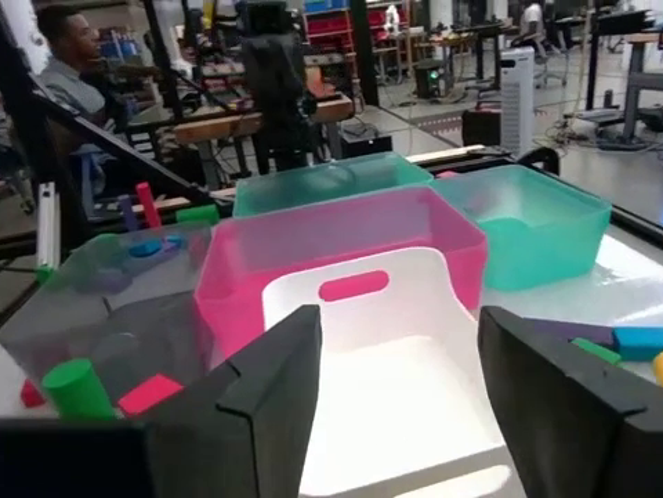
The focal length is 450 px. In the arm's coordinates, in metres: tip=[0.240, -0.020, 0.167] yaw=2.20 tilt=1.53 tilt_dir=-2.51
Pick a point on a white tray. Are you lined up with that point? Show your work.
White tray: pixel (372, 361)
Going straight down, the gripper lands: below the image
Error right in the image: about -0.022 m
Error up in the image: about 0.206 m
Image right, in the arm's axes = (cos(yaw), sin(yaw)) = (cos(2.20), sin(2.20)) = (-0.589, 0.808)
Image up, in the arm's axes = (-sin(yaw), cos(yaw)) = (-0.808, -0.589)
Move = error right * image right + error up * image up = -0.022 * (-0.589, 0.808) + 0.206 * (-0.808, -0.589) = (-0.153, -0.139) m
Target = tip + move = (0.240, -0.020) + (-0.153, -0.139) = (0.087, -0.159) m
Length of the move = sqrt((-0.153)^2 + (-0.139)^2) = 0.207 m
Lined up (within 0.02 m)? 0.207 >= 0.02, so no
